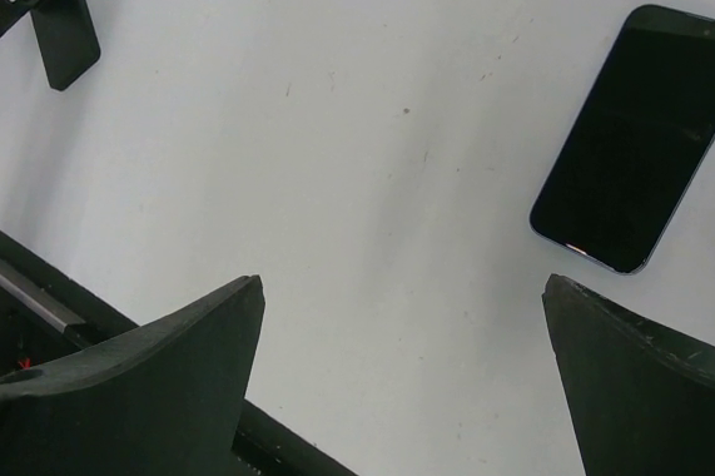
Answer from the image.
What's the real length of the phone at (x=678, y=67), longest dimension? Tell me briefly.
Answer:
Roughly 14.6 cm at its longest.
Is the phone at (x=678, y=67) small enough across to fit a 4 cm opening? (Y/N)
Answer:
N
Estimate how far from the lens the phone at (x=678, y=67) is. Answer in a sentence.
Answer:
It's 26.9 cm away.
